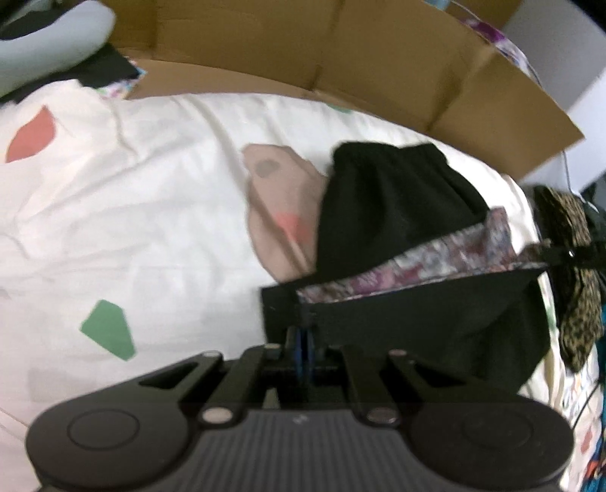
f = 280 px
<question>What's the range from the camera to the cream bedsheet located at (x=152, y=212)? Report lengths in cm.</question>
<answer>Its depth is about 22.3cm.</answer>
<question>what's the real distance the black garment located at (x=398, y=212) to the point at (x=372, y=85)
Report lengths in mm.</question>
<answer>261mm or so.</answer>
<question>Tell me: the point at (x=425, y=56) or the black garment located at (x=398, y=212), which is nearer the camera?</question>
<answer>The closer one is the black garment located at (x=398, y=212).</answer>
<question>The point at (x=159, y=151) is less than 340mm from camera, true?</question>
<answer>yep</answer>
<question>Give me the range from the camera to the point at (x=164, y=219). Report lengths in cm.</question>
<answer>It's 22.5cm away.</answer>
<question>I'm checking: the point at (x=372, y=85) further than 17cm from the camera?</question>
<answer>yep</answer>
